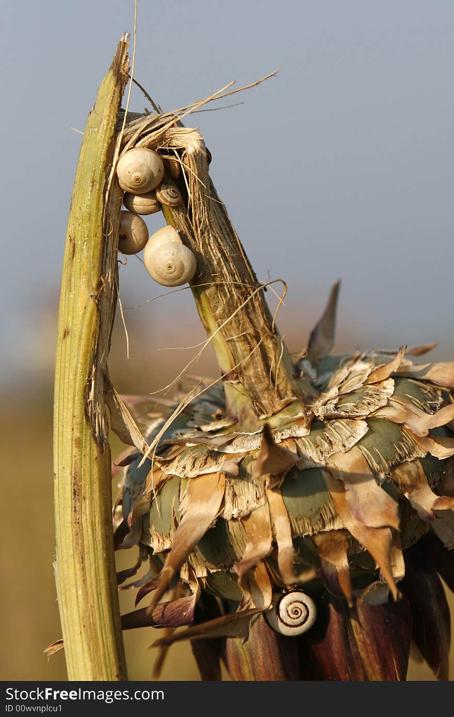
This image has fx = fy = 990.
how far is it the spiral snail shell at (168, 258) to the dried leaf at (191, 526)
A. 10.4cm
B. 6.6cm
B. 6.6cm
what depth is the dried plant stalk at (88, 402) at
A. 13.4cm
B. 24.7cm
C. 45.4cm
B. 24.7cm
How far away from the viewer does pixel (312, 501) sit?
A. 237.4cm
B. 24.4cm
C. 111.2cm
D. 52.1cm
B. 24.4cm
